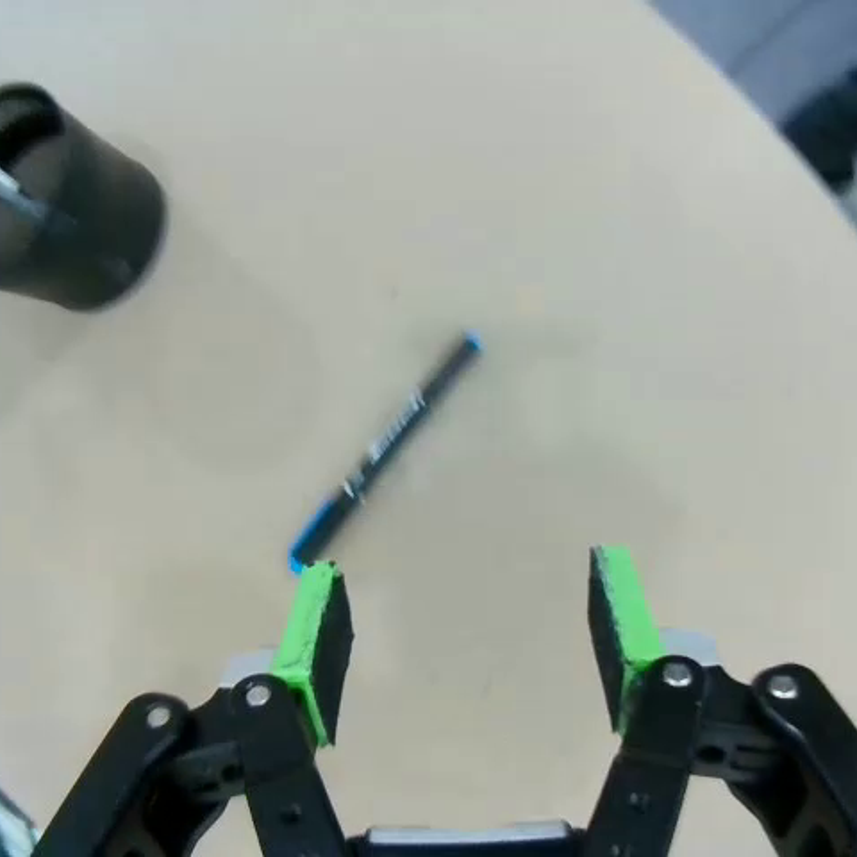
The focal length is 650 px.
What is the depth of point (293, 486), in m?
0.28
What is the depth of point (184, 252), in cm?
27.7
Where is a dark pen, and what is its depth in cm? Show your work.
Location: (384, 450)
Opposite edges: (289, 569), (477, 334)
Span in the image = √((477 - 289)² + (569 - 334)²) = 301 px
Actual span ≈ 13.3 cm
Distance = focal length · actual span / span in the image = 650 · 13.3 / 301 = 28.7 cm
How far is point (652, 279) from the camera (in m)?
0.28
